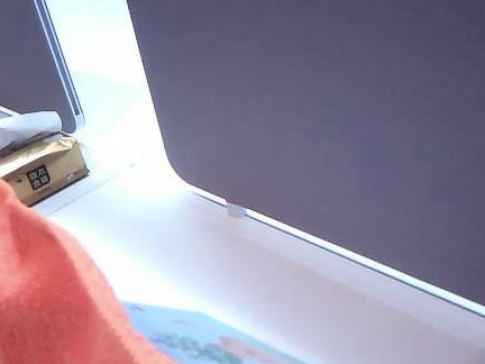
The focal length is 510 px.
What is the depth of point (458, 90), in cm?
34.8
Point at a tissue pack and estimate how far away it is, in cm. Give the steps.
Location: (48, 163)
Edges: (25, 145), (49, 195)
Span in pixels = √((49 − 25)² + (195 − 145)²) = 55 px
Actual span ≈ 6.9 cm
Distance = focal length × actual span / span in pixels = 510 × 6.9 / 55 = 64.0 cm
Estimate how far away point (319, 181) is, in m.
0.482
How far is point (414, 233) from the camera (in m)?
0.442
